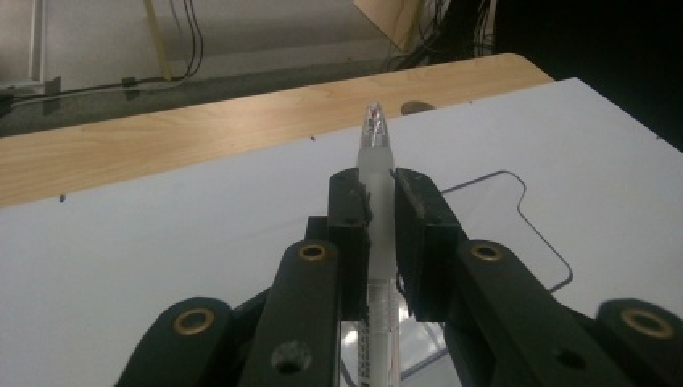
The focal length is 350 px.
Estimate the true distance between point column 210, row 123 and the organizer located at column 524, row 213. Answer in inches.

12.2 inches

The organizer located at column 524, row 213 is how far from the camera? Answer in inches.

12.1 inches

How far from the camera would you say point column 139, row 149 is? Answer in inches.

12.5 inches

